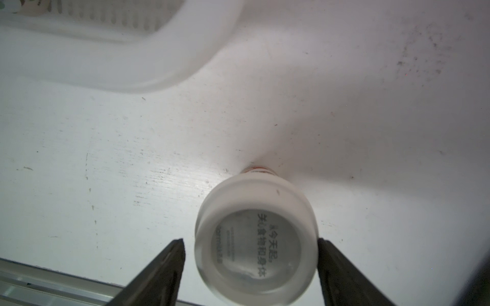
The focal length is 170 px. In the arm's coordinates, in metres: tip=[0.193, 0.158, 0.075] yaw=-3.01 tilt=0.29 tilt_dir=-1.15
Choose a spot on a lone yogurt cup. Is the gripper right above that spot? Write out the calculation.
Lone yogurt cup: at (256, 235)
Where the gripper would land: (247, 249)
Gap right in the image: about 0.006 m
Gap up in the image: about 0.012 m
Image right, in the arm's axes = (cos(yaw), sin(yaw)) = (cos(-3.01), sin(-3.01)) = (-0.991, -0.131)
Image up, in the arm's axes = (-sin(yaw), cos(yaw)) = (0.131, -0.991)
Move = gap right * image right + gap up * image up = 0.006 * (-0.991, -0.131) + 0.012 * (0.131, -0.991) = (-0.004, -0.013) m
Target = tip + move = (0.193, 0.158) + (-0.004, -0.013) = (0.189, 0.145) m
Length of the move = sqrt((-0.004)^2 + (-0.013)^2) = 0.014 m
Lined up (within 0.02 m)? 0.014 < 0.02, so yes
